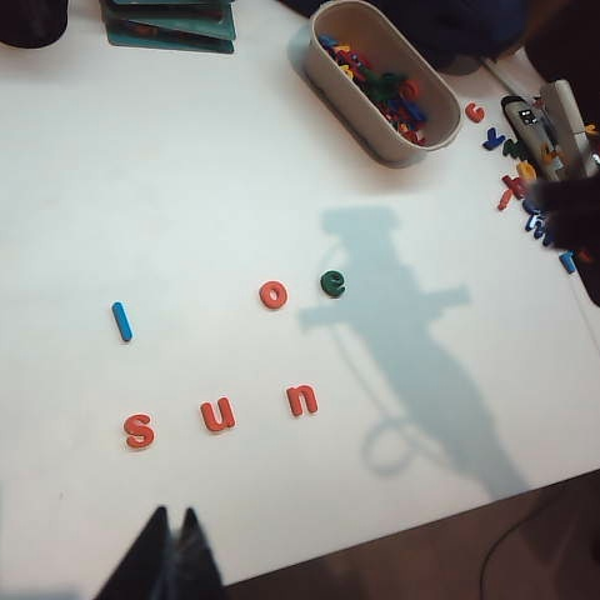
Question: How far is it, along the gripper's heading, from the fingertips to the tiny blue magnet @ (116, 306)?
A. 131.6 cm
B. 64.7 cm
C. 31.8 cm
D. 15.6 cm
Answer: C

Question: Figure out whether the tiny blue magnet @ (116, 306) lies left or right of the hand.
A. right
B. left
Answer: B

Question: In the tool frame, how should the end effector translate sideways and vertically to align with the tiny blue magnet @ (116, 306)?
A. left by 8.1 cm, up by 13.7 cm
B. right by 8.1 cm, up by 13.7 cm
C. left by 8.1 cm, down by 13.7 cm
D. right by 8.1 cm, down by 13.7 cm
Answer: C

